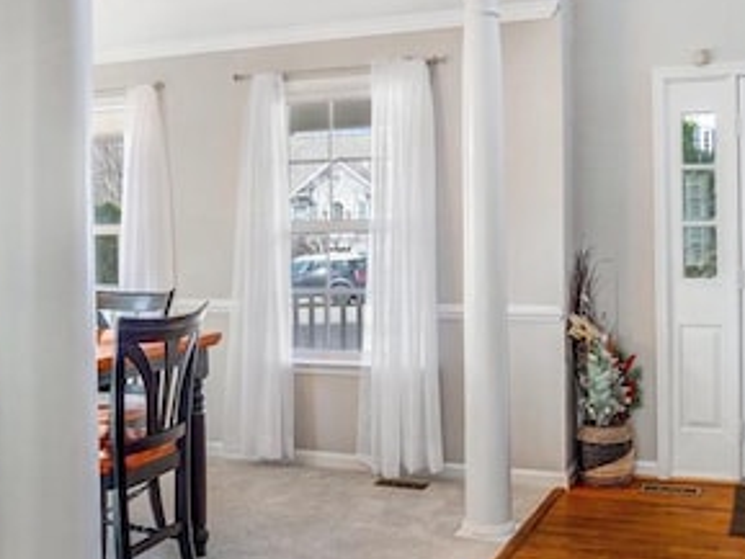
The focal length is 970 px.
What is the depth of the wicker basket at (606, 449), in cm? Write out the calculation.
Opposite edges: (606, 425), (606, 486)
Real span ≈ 30.8 cm
Apparent span = 486 - 425 = 61 px
Depth = focal length × real span / apparent span = 970 × 30.8 / 61 = 489.8 cm
